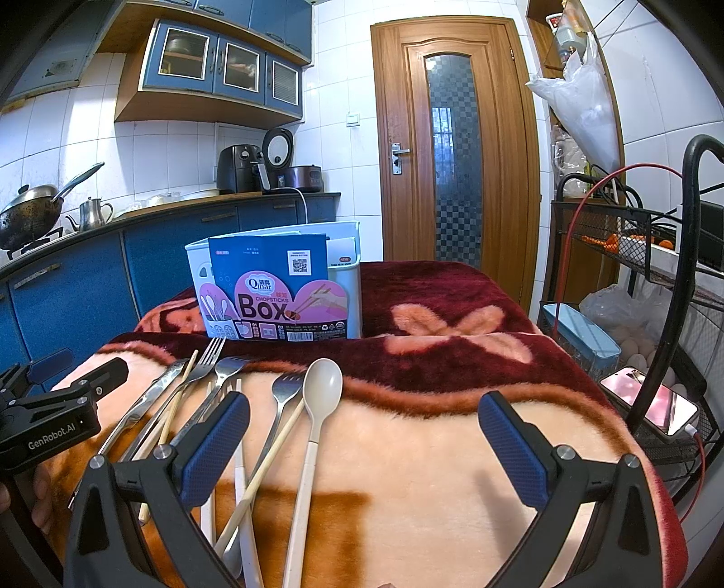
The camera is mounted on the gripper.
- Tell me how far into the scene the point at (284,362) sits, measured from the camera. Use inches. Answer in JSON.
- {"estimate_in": 9.4}
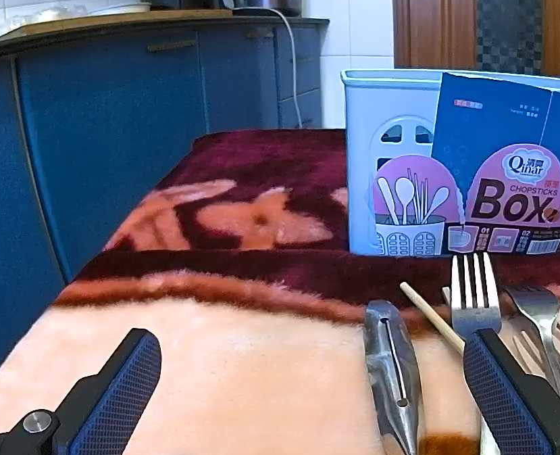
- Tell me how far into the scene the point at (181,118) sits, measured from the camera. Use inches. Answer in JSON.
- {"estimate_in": 34.0}
